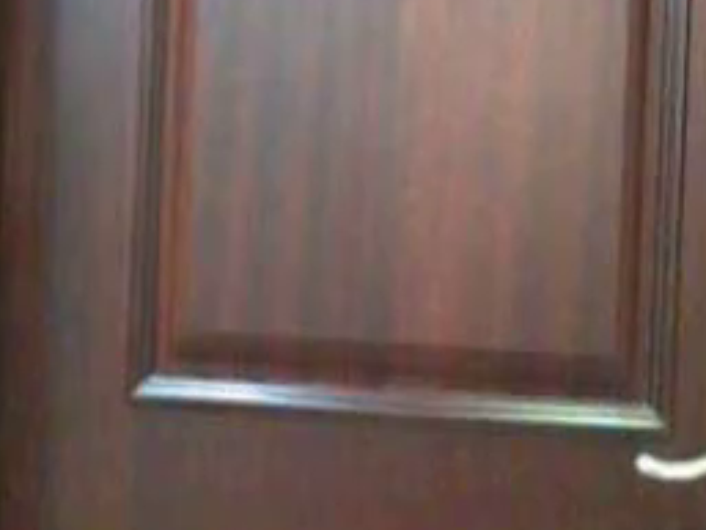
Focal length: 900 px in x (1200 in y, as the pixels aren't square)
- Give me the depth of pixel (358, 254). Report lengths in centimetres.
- In this image, the depth of pixel (358, 254) is roughly 72.6 cm.
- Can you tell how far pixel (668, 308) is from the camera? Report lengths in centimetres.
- The depth of pixel (668, 308) is 69.2 cm.
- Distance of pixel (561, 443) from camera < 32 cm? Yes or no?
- no
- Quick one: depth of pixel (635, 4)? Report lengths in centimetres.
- From where the picture was taken, pixel (635, 4) is about 71.7 cm away.
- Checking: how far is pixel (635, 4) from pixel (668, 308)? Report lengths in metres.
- The segment joining pixel (635, 4) and pixel (668, 308) has a length of 0.181 m.
